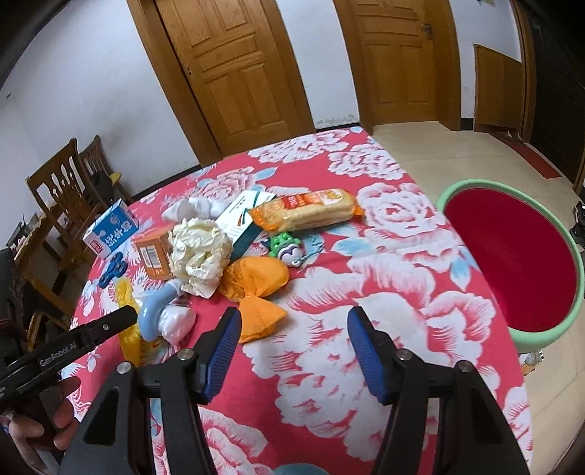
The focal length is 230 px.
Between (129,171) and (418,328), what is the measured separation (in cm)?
238.6

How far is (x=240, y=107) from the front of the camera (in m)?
1.550

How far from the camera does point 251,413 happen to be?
122 millimetres

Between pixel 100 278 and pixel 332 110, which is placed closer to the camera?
pixel 100 278

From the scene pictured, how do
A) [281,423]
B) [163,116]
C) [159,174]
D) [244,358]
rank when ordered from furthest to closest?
[159,174] > [163,116] > [244,358] > [281,423]

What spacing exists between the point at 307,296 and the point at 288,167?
8.53 inches

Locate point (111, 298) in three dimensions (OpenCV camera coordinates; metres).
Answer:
(-0.264, 0.065, 0.243)

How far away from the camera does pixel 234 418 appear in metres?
0.121

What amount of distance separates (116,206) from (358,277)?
394 millimetres

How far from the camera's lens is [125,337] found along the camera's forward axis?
0.482 ft

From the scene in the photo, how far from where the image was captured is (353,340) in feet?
0.355

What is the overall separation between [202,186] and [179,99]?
1571 millimetres

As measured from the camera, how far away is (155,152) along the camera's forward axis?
1.545m

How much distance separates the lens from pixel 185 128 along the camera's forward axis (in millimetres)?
1431

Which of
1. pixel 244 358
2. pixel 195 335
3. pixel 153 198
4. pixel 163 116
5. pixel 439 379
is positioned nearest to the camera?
pixel 439 379

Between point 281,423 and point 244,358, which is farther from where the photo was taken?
point 244,358

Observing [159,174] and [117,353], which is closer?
[117,353]

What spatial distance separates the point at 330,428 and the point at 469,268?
6.17 inches

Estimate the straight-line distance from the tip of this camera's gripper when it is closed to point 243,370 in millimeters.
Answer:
62

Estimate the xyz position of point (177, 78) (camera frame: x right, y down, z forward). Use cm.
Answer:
(-91.2, -138.2, 117.9)

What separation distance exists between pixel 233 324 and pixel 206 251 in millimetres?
75

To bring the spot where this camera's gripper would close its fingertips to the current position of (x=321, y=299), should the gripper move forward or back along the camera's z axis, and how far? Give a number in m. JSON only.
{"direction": "forward", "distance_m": 0.037}

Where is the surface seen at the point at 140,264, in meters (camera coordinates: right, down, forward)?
(-0.218, 0.015, 0.268)

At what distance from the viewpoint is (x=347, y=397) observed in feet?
0.379

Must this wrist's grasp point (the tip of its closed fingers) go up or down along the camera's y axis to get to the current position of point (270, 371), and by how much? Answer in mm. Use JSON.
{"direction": "down", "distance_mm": 44}

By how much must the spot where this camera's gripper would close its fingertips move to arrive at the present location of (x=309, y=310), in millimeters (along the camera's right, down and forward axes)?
(11, 5, 34)

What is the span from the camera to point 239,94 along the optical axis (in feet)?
4.781
